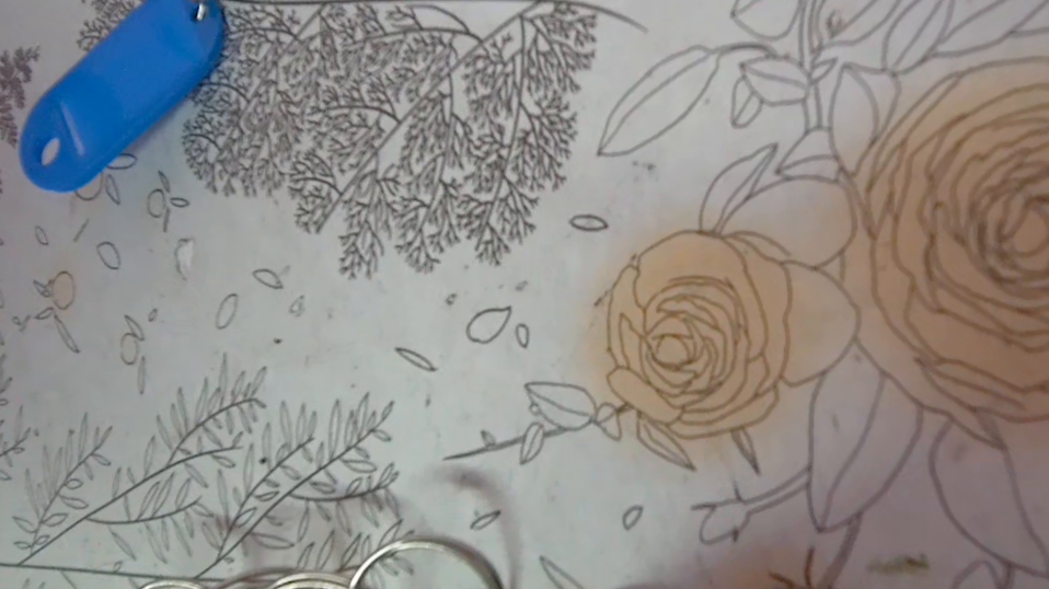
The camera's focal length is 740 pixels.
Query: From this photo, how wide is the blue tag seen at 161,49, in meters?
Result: 0.019 meters
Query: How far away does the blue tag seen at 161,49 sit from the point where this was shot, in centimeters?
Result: 13.8 centimeters
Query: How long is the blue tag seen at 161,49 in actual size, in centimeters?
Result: 4.9 centimeters
